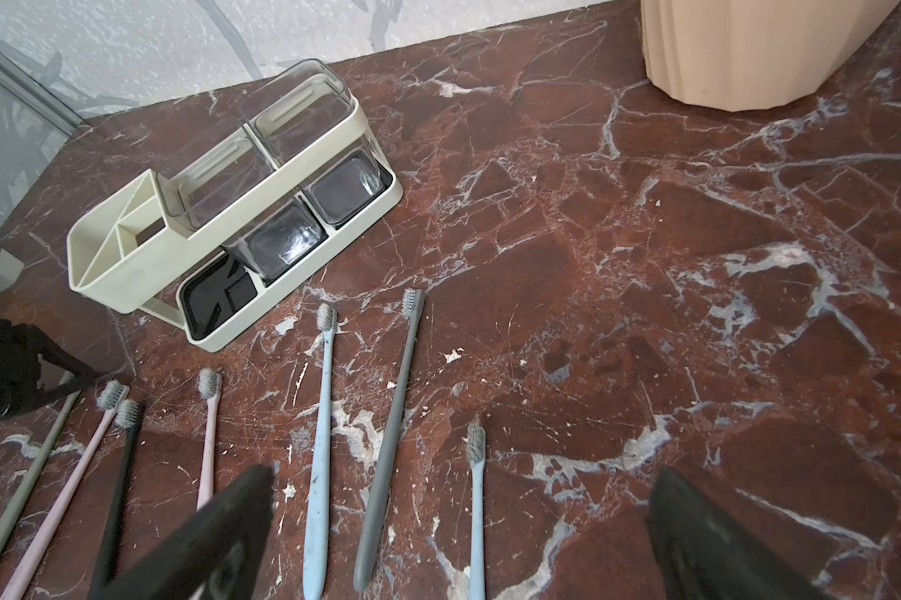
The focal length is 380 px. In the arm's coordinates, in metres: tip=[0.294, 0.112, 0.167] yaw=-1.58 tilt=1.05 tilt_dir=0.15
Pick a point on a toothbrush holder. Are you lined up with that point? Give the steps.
Toothbrush holder: pixel (104, 254)
Spot straight below the gripper: (531, 507)
Offset right in the picture ≈ -0.267 m
Offset up in the picture ≈ 0.137 m
Picture right, in the arm's axes = (cos(yaw), sin(yaw)) = (cos(-1.58), sin(-1.58)) = (-0.009, -1.000)
Picture up, in the arm's axes = (-sin(yaw), cos(yaw)) = (1.000, -0.009)
Move = offset right × picture right + offset up × picture up = -0.267 × (-0.009, -1.000) + 0.137 × (1.000, -0.009) = (0.139, 0.266) m
New position = tip + move = (0.294, 0.112) + (0.139, 0.266) = (0.433, 0.378) m
Distance to move = √(0.139² + 0.266²) = 0.300 m
Lined up (within 0.02 m)? 0.300 ≥ 0.02, so no
